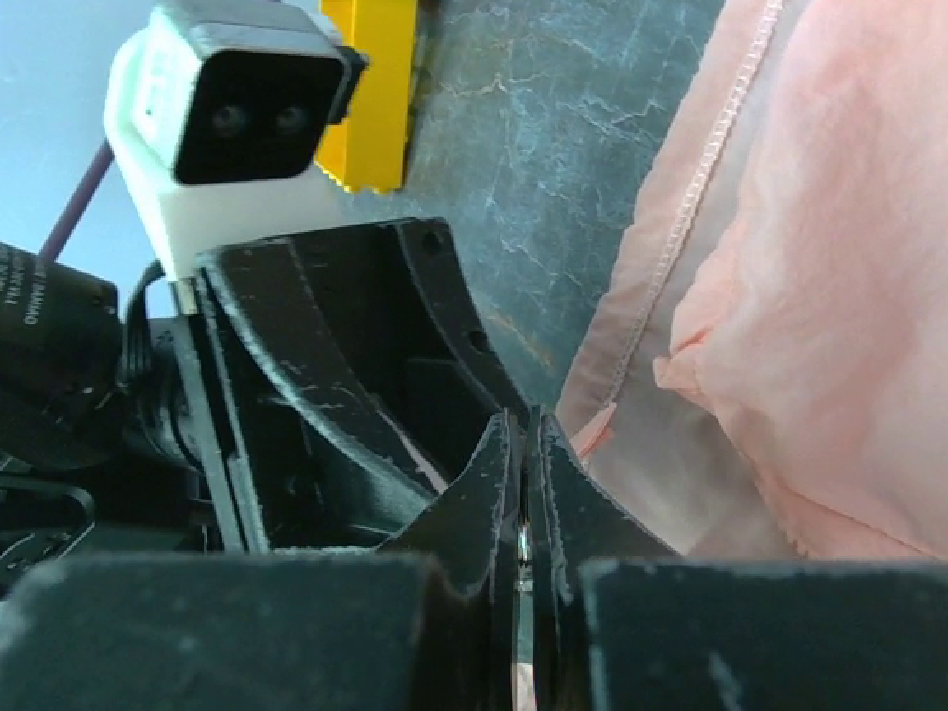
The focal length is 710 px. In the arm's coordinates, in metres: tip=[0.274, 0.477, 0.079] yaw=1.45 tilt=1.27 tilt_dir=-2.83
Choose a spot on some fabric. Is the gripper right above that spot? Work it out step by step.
Fabric: at (909, 346)
Going straight down, the gripper lands at: (735, 436)
Offset right in the picture: about 0.050 m
Offset up in the picture: about 0.017 m
Picture right, in the arm's axes = (cos(yaw), sin(yaw)) = (cos(1.45), sin(1.45)) = (0.121, 0.993)
Picture up, in the arm's axes = (-sin(yaw), cos(yaw)) = (-0.993, 0.121)
Move = offset right * picture right + offset up * picture up = 0.050 * (0.121, 0.993) + 0.017 * (-0.993, 0.121) = (-0.011, 0.052) m
Target = tip + move = (0.274, 0.477) + (-0.011, 0.052) = (0.263, 0.529) m
Length of the move = sqrt((-0.011)^2 + 0.052^2) = 0.053 m
Lined up (within 0.02 m)? 0.053 >= 0.02, so no
